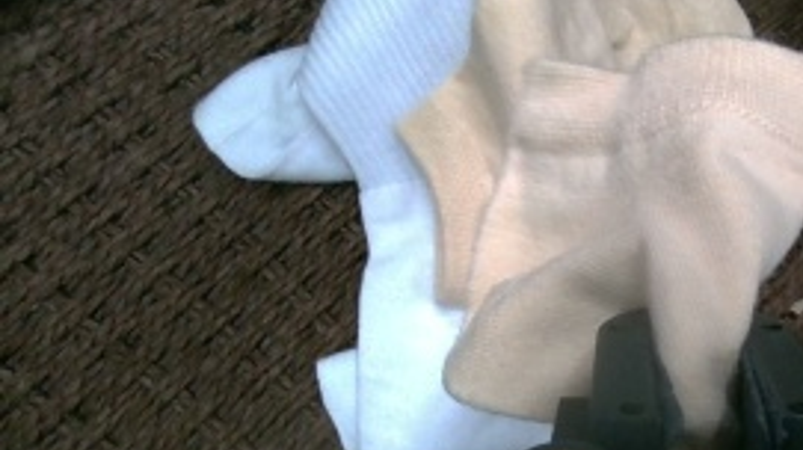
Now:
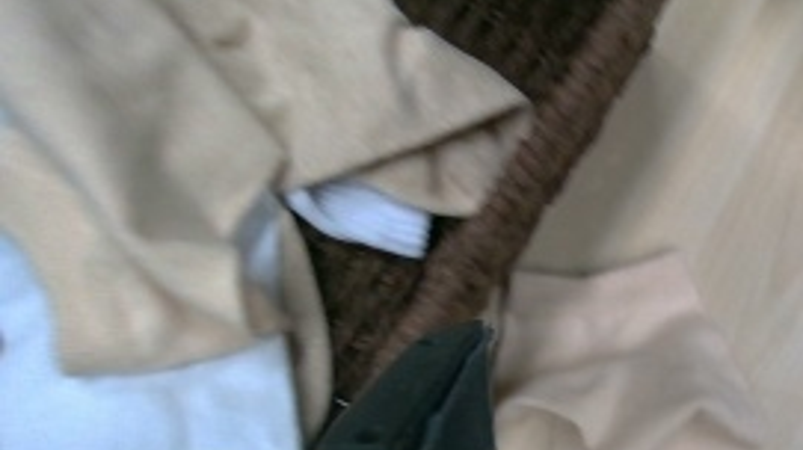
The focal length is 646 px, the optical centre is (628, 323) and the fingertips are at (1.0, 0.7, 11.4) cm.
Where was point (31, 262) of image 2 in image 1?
[434, 197]
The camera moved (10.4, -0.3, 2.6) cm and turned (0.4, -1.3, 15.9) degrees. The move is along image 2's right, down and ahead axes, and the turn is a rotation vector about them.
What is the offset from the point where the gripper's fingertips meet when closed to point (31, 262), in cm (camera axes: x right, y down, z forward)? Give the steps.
In image 1: (434, 197)
Lens distortion: small
Without the rotation = (434, 197) rotated by (-0.4, 1.3, -15.9) degrees = (424, 258)
Shift in x = 424 - 31 = 393 px
Pixels from centre = 424 - 628 = -204 px
Depth = (focal length × move right - pixels from centre × move ahead) / shift = (646 × 10.4 - (-204) × 2.6) / 393 = (6718.4 - (-530.4)) / 393 = 7248.8 / 393 = 18.4 cm
Right of the camera ≈ -17.2 cm
Down from the camera ≈ -1.8 cm
From the fingertips = (right, down, depth) - fingertips = (-17.2, -1.8, 18.4) - (1.0, 0.7, 11.4) = (-18.2, -2.5, 7.0) cm
Is that point where the fingertips would close? no
